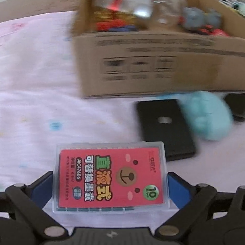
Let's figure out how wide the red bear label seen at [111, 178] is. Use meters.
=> 0.043 m
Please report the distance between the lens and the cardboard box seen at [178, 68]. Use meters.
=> 0.180 m
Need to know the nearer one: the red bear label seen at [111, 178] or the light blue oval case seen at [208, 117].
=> the red bear label
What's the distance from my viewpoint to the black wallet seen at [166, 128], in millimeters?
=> 175 mm
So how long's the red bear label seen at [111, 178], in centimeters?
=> 7.5 cm
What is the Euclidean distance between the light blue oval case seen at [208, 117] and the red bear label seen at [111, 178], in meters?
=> 0.106 m
